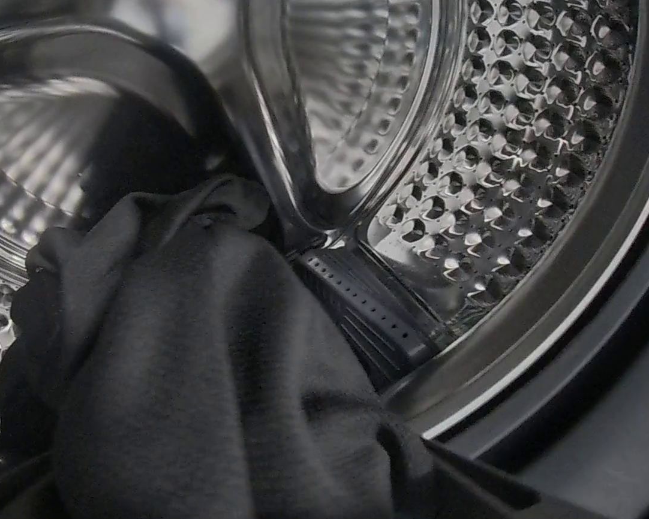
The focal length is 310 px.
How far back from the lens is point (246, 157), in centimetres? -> about 23.8 cm
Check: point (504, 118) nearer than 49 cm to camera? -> yes
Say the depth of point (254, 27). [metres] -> about 0.175 m
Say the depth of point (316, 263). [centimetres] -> about 27.0 cm
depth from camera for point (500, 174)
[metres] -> about 0.240 m
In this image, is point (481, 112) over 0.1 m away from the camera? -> yes
